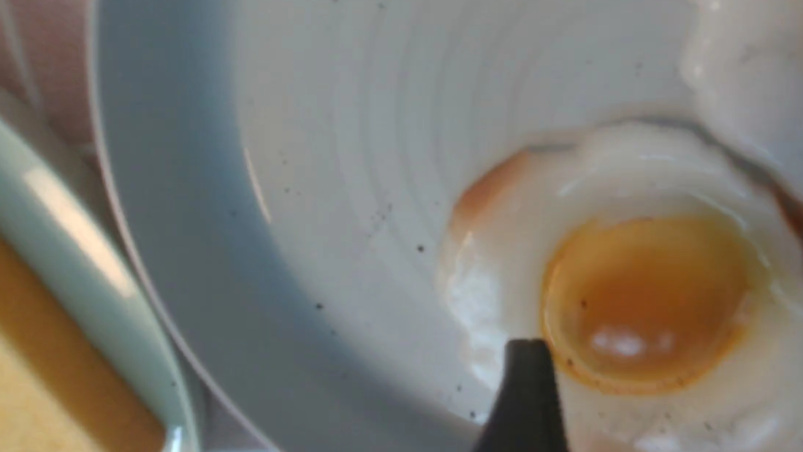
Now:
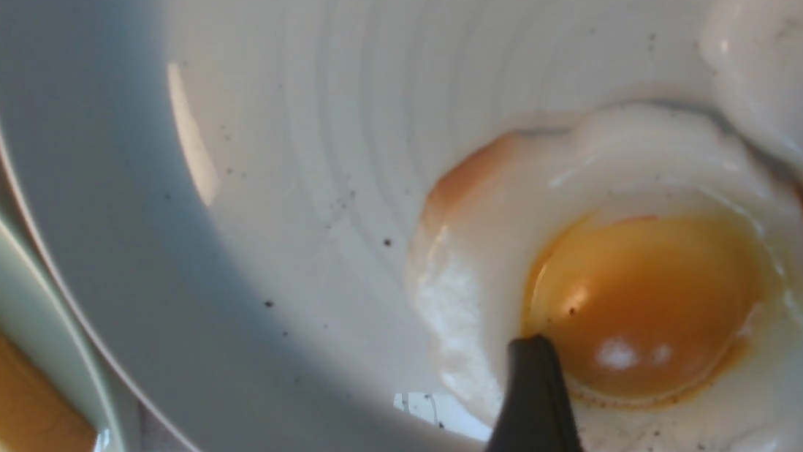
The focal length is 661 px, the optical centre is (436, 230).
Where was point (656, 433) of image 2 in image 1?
[667, 415]
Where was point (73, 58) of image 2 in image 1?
[160, 100]
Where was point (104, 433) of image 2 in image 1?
[175, 430]
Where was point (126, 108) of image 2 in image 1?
[201, 140]
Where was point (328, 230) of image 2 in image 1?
[370, 239]
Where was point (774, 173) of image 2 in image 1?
[750, 176]
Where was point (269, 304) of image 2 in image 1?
[319, 307]
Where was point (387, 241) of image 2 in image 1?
[420, 247]
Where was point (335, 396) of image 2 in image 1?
[377, 388]
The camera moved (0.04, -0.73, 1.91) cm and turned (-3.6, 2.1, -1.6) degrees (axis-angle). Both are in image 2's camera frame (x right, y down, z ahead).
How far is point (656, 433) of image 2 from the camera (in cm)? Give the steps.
Same point in image 1: (667, 415)
Lens distortion: small
With the camera's turn undone = (667, 415) rotated by (3.6, -2.1, 1.6) degrees = (632, 375)
Shift in y = 375 - 433 = -58 px
Pixels from centre = 375 - 230 = 145 px
Depth = (focal length * move down - pixels from centre * move ahead) / shift = (661 * (-0.73) - 145 * 1.91) / (-58) = (-482.53 - 276.95) / (-58) = -759.48 / (-58) = 13.1 cm
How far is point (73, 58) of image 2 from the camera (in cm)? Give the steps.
Same point in image 1: (160, 100)
Lens distortion: small
With the camera's turn undone = (160, 100) rotated by (3.6, -2.1, 1.6) degrees = (131, 45)
Shift in x = 131 - 73 = 58 px
Pixels from centre = 131 - 436 = -305 px
Depth = (focal length * move right - pixels from centre * move ahead) / shift = (661 * 0.04 - (-305) * 1.91) / 58 = (26.44 - (-582.55)) / 58 = 608.99 / 58 = 10.5 cm
